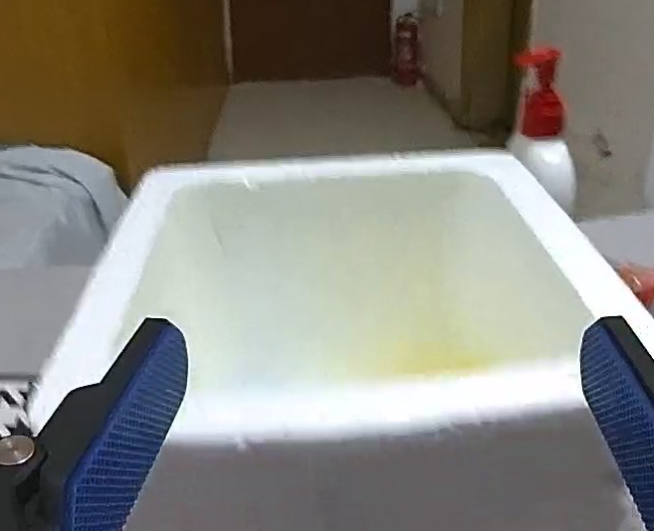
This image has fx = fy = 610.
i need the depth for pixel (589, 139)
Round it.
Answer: About 1.7m from the camera.
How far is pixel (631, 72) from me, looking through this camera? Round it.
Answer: Close to 1.4m.
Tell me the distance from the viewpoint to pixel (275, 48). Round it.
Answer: 3.7m.
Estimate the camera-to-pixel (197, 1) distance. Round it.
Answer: I'd estimate 2.5m.
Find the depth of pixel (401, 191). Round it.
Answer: 0.3m or so.
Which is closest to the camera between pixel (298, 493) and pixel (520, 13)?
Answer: That would be pixel (298, 493).
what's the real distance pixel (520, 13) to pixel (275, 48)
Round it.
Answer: Estimated: 1.9m.
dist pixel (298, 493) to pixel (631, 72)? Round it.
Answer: approx 1.6m
